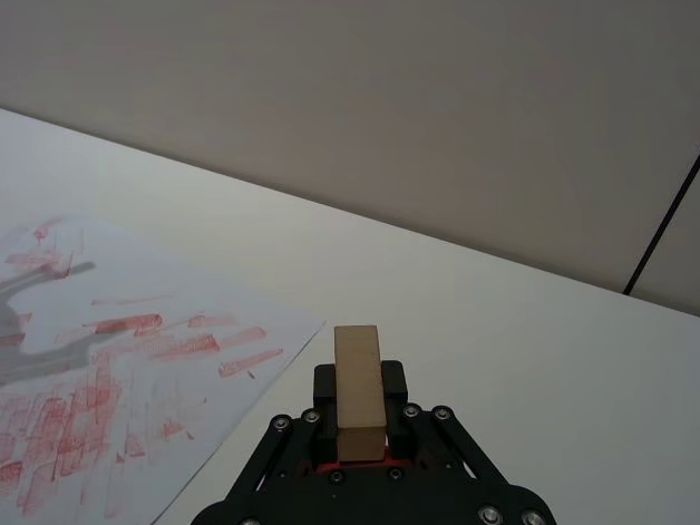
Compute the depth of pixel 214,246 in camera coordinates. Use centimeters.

38.5 cm

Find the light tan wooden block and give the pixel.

359,388

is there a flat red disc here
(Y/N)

N

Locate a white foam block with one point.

I'd need a view that shows the white foam block, and this one doesn't.

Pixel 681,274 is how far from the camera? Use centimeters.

35.7 cm

